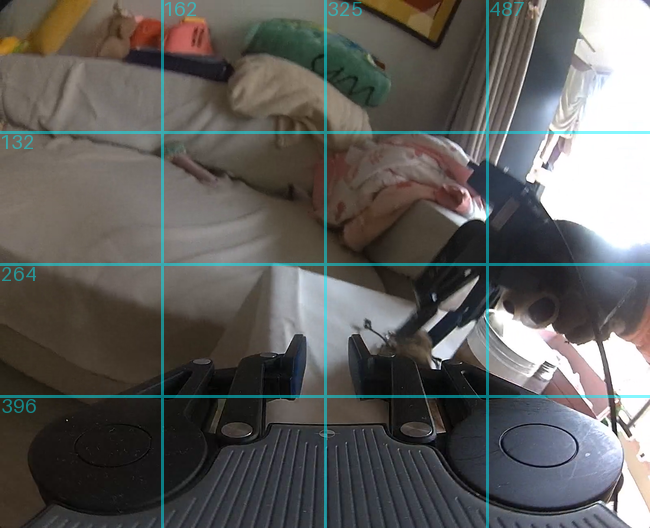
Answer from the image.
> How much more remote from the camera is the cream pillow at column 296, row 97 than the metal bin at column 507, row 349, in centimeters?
53.5 cm
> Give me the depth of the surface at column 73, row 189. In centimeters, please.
41.5 cm
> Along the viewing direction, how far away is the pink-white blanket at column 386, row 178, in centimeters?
65.6 cm
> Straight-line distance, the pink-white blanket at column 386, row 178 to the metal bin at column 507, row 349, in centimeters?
52.7 cm
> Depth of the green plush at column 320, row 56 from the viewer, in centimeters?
72.0 cm
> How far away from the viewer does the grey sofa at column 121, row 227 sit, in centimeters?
40.1 cm
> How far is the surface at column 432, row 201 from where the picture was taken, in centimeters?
60.0 cm
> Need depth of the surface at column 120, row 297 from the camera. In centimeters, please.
32.9 cm
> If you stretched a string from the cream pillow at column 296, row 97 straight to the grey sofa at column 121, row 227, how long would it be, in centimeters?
57.6 cm
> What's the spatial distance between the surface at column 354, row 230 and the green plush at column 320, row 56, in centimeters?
52.9 cm
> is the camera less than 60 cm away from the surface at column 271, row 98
No
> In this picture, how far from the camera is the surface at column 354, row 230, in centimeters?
69.3 cm
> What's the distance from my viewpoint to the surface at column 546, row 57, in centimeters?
71.2 cm
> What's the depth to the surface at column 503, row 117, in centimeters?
75.9 cm
